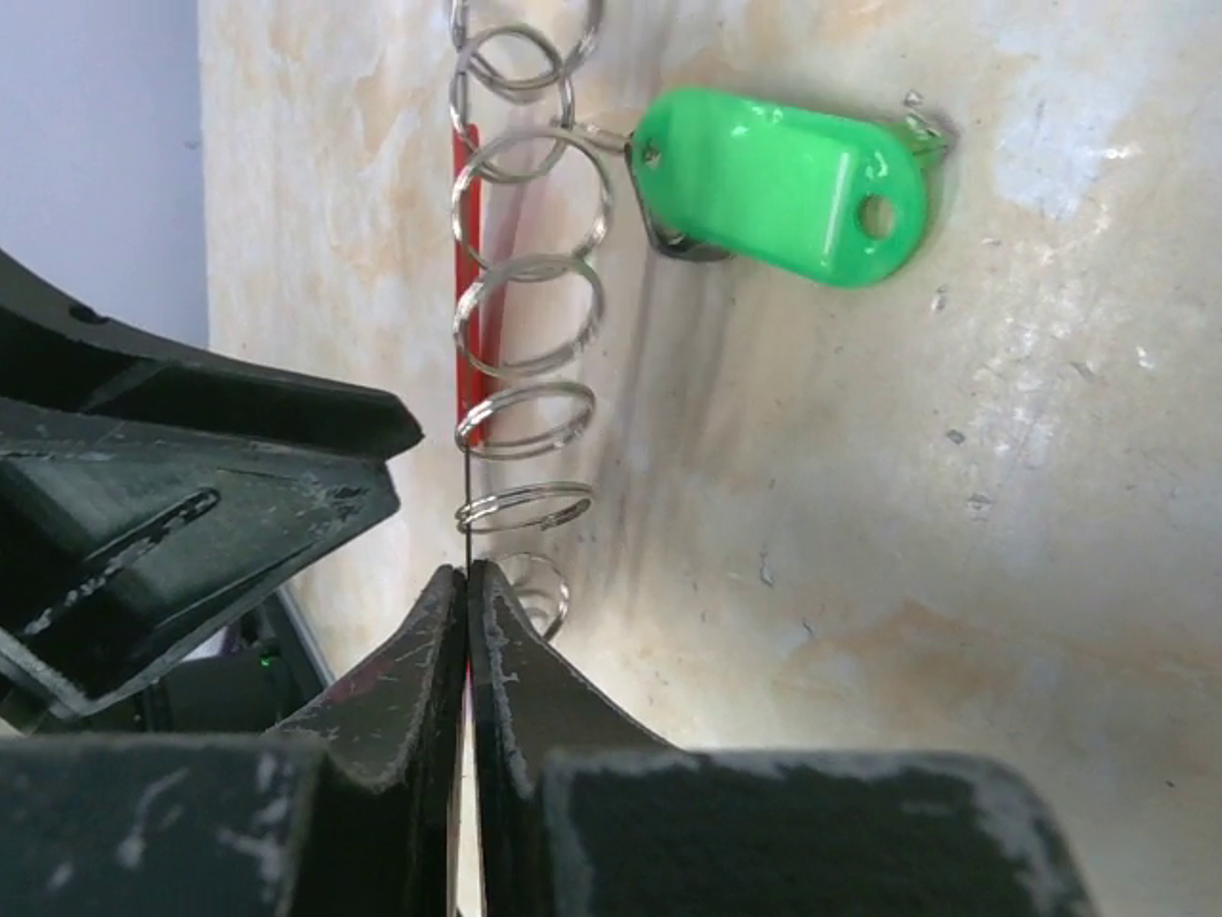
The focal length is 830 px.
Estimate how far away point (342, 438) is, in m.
0.185
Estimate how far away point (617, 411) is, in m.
0.167
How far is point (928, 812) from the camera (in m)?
0.032
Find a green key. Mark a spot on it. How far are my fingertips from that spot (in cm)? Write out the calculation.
Where the fingertips would meet: pixel (471, 578), depth ≈ 14.9 cm
Green key: pixel (781, 182), depth ≈ 11.7 cm
Ahead = object depth − fingertip depth = 11.7 − 14.9 = -3.2 cm
Right of the fingertips ≈ 4.5 cm
Down from the fingertips ≈ -6.0 cm
Distance = √(ahead² + right² + down²) = √((-3.2)² + 4.5² + (-6.0)²) = 8.2 cm
